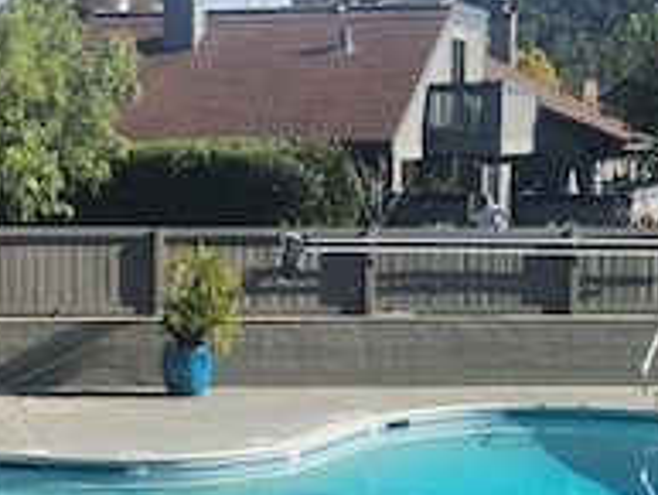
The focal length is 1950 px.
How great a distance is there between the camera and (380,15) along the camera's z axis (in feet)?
142

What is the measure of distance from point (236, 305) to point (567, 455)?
14.4 ft

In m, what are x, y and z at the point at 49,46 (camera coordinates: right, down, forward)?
(-4.45, -3.24, 31.05)

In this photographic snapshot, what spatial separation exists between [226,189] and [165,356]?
39.9ft

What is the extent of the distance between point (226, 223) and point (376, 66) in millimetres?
7934

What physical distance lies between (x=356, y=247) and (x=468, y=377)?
2.03 metres

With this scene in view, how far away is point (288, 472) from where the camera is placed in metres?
18.1

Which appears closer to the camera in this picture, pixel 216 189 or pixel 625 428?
pixel 625 428

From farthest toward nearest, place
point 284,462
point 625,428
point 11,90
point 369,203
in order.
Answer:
point 369,203 > point 11,90 > point 625,428 > point 284,462

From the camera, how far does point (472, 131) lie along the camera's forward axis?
1573 inches

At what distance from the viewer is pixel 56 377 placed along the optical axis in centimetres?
2225

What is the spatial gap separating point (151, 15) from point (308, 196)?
13743 mm

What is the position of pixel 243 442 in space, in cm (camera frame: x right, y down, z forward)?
(-80, 185, 1859)

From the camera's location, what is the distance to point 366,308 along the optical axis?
23.4 meters

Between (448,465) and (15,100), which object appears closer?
(448,465)

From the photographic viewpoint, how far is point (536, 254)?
23770mm

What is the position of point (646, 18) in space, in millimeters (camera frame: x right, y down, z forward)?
(7527, -5488, 48835)

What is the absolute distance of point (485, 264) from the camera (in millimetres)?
23786

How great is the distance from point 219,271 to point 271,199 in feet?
39.5

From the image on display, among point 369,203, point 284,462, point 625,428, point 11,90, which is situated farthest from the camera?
point 369,203

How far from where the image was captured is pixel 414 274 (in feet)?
77.5

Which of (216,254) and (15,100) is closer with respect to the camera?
(216,254)

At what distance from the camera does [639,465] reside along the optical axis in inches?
776
